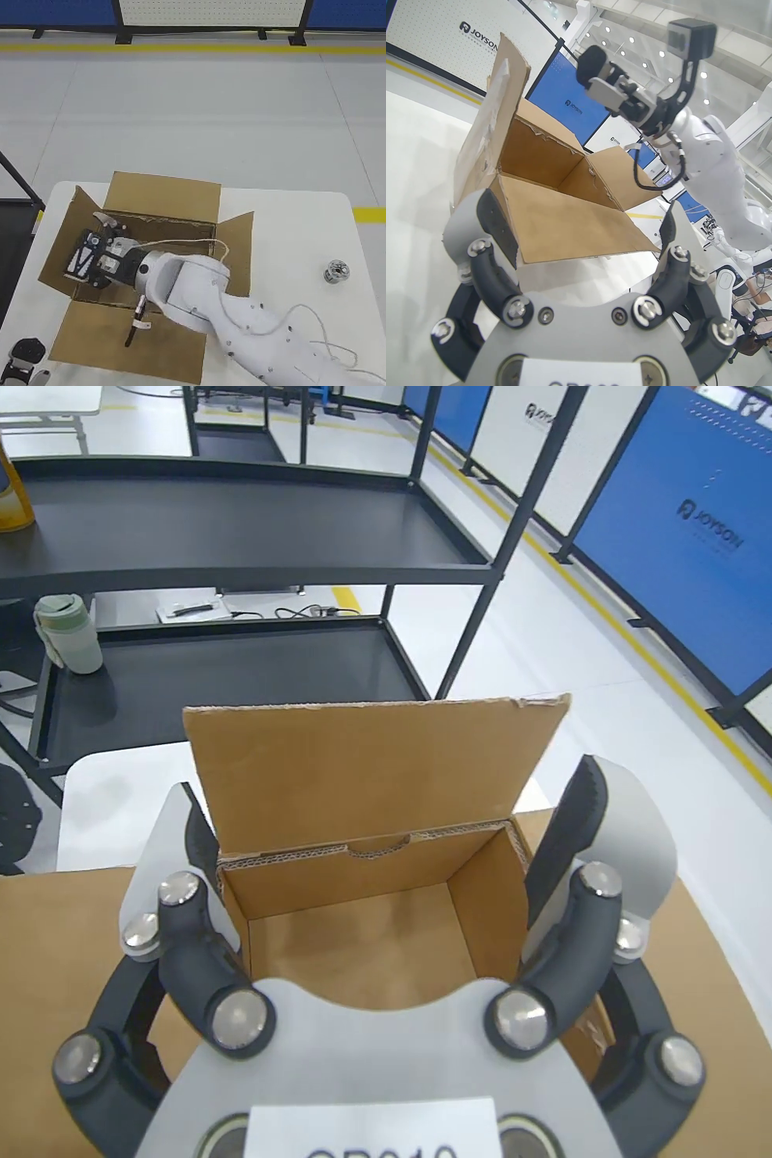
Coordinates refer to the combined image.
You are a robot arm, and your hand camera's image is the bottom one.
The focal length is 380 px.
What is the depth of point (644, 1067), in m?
0.064
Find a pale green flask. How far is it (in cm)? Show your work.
Position in the image: (69, 632)
Opposite edges: (42, 641), (95, 628)
Size in pixels = √((95 − 42)² + (641 − 628)²) = 55 px
True size ≈ 9.6 cm
Distance from the camera = focal length × true size ÷ size in pixels = 380 × 9.6 ÷ 55 = 66.3 cm
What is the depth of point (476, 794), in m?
0.287
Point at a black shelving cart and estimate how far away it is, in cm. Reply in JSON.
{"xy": [222, 513], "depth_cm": 52.7}
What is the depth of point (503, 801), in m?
0.305
